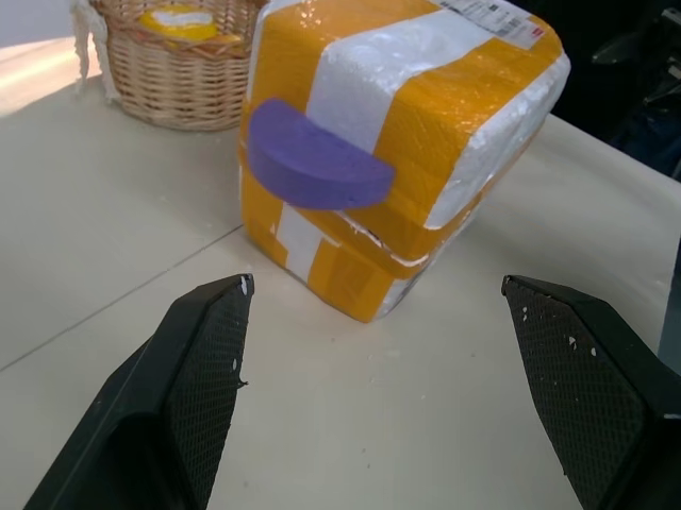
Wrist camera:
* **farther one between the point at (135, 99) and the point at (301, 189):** the point at (135, 99)
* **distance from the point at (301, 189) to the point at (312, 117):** 4.8 centimeters
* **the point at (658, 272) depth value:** 49.7 centimeters
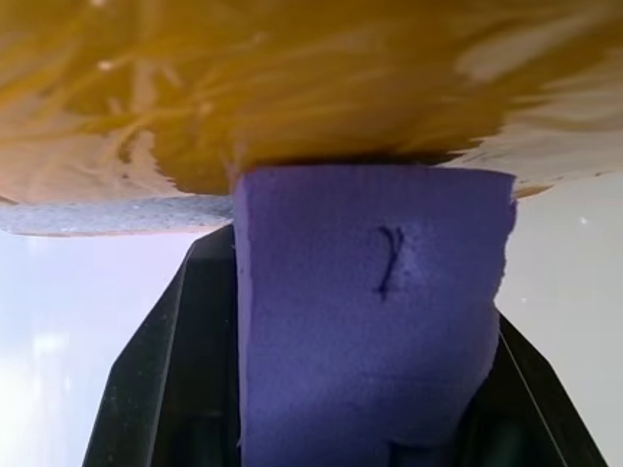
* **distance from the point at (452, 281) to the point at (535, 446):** 2.0 centimeters
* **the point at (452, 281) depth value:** 6.4 centimeters
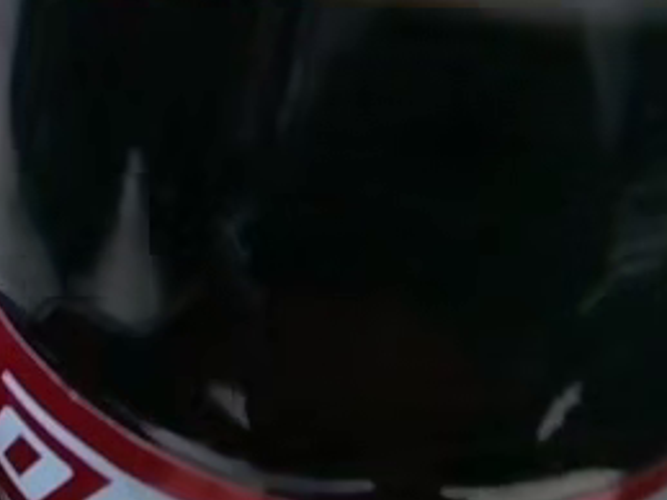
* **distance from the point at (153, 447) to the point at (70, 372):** 0.6 centimeters
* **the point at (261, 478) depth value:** 5.5 centimeters
